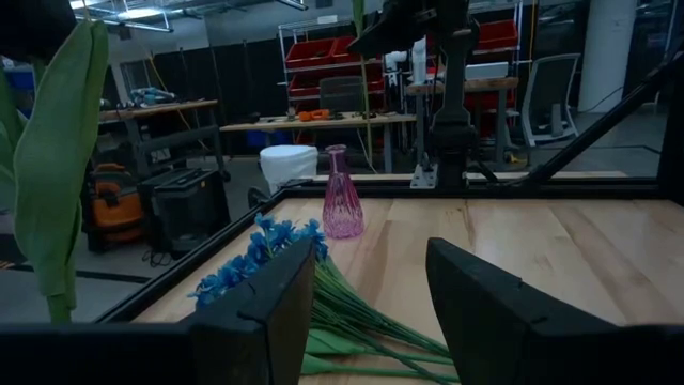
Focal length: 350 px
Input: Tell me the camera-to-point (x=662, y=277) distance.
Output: 387 millimeters or so.
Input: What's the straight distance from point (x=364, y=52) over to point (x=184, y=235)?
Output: Just about 2249 millimeters.
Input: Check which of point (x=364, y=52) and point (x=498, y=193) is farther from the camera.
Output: My answer is point (x=498, y=193).
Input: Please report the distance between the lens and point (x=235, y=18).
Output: Estimated at 4712 millimeters.
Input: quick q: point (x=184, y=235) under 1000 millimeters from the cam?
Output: no
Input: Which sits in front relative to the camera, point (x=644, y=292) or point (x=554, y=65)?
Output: The nearer one is point (x=644, y=292).
